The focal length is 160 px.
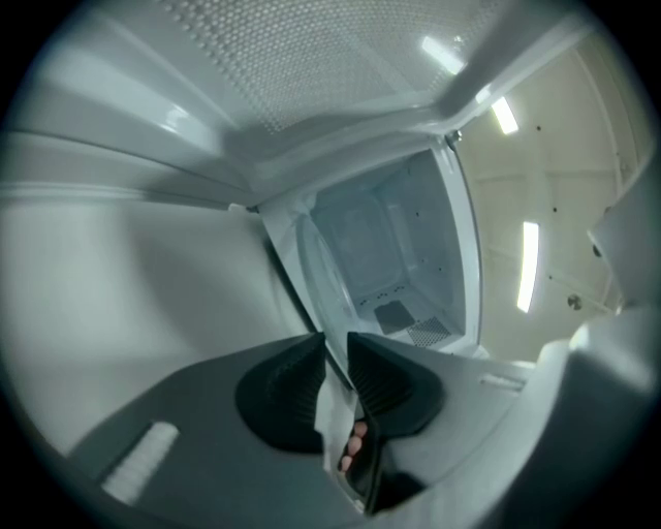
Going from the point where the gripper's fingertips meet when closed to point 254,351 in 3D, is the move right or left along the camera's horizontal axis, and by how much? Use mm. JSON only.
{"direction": "left", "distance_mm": 45}

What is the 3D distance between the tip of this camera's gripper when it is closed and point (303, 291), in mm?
82

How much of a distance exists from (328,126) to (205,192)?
0.299ft

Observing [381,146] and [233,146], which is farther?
[381,146]

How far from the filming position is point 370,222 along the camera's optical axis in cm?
37.3

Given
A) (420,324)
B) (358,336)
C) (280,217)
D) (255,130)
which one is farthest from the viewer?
(420,324)

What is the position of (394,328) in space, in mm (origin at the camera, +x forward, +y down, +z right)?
(279, 140, 125)

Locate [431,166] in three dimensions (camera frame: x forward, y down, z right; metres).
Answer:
(0.150, -0.106, 0.119)

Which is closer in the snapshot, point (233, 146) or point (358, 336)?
point (233, 146)

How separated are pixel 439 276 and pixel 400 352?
0.835ft

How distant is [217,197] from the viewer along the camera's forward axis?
9.9 cm

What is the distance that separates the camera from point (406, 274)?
38.3cm

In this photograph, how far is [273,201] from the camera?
6.19 inches

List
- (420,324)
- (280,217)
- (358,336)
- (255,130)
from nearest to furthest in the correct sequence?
(255,130)
(358,336)
(280,217)
(420,324)

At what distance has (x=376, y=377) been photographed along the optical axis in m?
0.07

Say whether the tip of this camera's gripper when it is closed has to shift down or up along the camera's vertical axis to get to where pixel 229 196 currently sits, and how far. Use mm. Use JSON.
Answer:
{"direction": "up", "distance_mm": 102}

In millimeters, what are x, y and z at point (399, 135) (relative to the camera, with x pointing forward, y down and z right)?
(101, -98, 55)

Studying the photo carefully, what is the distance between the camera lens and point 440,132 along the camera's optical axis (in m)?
0.10

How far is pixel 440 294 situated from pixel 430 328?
0.225 feet

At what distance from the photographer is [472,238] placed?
0.15 meters

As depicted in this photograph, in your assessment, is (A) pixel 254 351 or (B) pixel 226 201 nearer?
(A) pixel 254 351

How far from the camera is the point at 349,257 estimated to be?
39.6 cm

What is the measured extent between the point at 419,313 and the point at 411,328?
40mm

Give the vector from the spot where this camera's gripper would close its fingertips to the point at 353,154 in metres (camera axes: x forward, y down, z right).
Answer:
(0.007, -0.139, 0.012)

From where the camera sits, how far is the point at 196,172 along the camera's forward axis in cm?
6.2

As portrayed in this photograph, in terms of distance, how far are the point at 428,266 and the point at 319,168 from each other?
0.941 feet

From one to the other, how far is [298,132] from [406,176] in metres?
0.21
